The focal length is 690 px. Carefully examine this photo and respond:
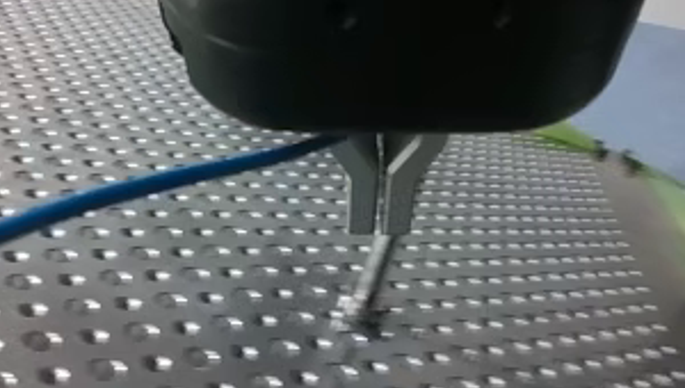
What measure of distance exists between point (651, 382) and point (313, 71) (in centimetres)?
25.0

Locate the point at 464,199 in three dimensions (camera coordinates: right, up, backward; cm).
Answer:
(7.1, -0.3, -40.7)

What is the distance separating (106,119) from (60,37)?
0.13m

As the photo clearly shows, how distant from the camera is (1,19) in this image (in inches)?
17.25

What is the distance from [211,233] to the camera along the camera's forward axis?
0.28 metres

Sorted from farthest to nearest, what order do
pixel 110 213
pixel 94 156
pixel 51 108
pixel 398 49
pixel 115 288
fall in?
pixel 51 108, pixel 94 156, pixel 110 213, pixel 115 288, pixel 398 49

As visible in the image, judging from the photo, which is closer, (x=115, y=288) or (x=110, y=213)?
(x=115, y=288)

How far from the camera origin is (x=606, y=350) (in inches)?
11.59

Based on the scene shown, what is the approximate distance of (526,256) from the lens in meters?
0.36

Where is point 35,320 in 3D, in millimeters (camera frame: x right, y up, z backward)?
(-88, -36, -197)

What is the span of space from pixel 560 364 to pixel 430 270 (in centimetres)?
6.6

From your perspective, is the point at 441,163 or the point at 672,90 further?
the point at 672,90

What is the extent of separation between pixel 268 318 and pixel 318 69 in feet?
0.54

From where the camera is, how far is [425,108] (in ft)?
0.29

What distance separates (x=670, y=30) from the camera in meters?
1.05

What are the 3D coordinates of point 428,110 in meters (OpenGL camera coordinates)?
(0.011, 0.011, -0.089)

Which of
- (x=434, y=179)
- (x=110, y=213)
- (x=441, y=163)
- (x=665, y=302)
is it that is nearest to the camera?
(x=110, y=213)

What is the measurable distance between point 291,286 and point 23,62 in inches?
8.90

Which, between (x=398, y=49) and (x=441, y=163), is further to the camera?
(x=441, y=163)

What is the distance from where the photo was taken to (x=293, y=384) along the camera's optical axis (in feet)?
0.69

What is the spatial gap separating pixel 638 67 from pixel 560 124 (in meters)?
0.34

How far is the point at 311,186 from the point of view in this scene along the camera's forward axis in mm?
352

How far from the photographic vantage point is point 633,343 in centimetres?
30.7
